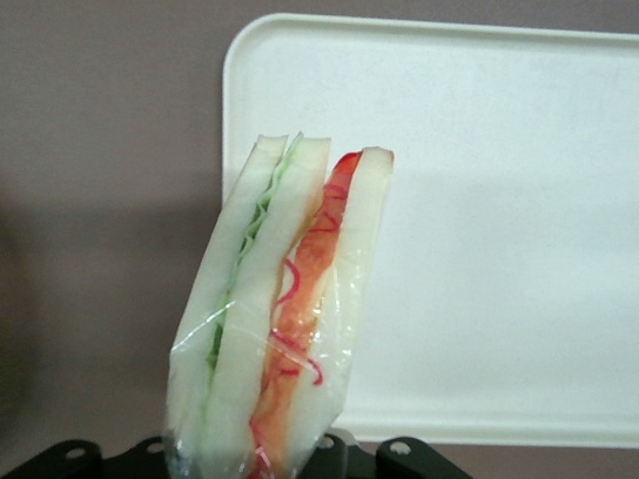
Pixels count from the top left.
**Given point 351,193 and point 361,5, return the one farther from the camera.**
point 361,5

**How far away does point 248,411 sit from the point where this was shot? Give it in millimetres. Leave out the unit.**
102

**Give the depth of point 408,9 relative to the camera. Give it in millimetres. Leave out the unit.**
272

